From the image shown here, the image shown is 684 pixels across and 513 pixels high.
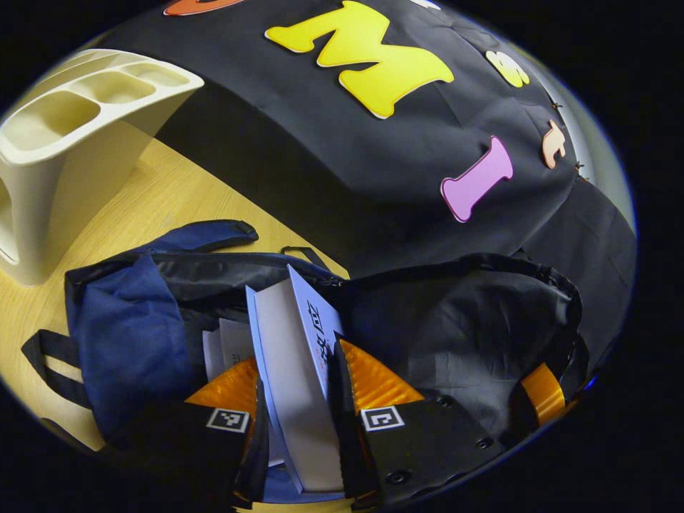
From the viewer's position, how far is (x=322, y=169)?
1.388ft

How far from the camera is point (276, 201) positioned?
472 millimetres

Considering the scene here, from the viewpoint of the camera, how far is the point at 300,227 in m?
0.541

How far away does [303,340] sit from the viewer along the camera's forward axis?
0.115m

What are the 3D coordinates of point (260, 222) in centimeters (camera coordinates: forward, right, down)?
(45.5, -17.3, -8.3)

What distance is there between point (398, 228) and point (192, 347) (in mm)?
526

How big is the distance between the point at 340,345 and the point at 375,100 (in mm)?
464

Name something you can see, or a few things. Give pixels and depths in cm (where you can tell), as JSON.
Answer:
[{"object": "book", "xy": [295, 348], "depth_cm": 11.3}, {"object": "cream bookshelf", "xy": [60, 164]}, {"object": "schoolbag", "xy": [138, 335], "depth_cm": 12.1}, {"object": "wooden worktop", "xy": [31, 313]}]

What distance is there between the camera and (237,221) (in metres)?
0.344

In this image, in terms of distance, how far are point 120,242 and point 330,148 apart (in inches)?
15.37

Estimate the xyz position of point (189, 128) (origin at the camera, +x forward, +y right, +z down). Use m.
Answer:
(0.291, -0.278, -0.286)

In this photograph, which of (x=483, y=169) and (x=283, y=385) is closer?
(x=283, y=385)

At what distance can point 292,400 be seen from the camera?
0.304ft

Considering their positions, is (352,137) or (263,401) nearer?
(263,401)

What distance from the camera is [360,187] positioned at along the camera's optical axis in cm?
46.8

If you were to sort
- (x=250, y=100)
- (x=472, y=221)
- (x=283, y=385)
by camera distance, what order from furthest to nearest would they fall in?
(x=472, y=221) → (x=250, y=100) → (x=283, y=385)

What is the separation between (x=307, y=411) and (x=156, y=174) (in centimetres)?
42.2

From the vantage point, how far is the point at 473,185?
0.482 meters
